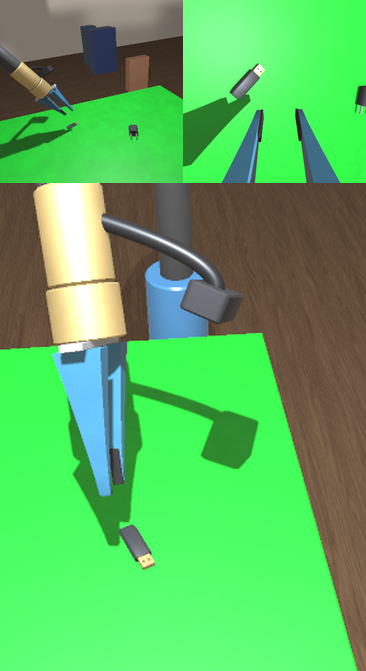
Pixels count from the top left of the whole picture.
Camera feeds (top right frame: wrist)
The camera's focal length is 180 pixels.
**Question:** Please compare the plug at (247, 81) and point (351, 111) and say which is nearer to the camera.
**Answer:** plug at (247, 81)

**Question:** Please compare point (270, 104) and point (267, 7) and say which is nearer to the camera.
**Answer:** point (267, 7)

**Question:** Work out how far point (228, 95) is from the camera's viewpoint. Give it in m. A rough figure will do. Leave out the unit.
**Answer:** 0.22

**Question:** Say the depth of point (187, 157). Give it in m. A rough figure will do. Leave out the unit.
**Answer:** 0.21

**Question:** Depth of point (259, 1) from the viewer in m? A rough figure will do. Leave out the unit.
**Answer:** 0.21

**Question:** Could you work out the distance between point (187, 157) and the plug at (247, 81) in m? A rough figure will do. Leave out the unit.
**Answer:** 0.12

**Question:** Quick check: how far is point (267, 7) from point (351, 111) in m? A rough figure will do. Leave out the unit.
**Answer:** 0.26

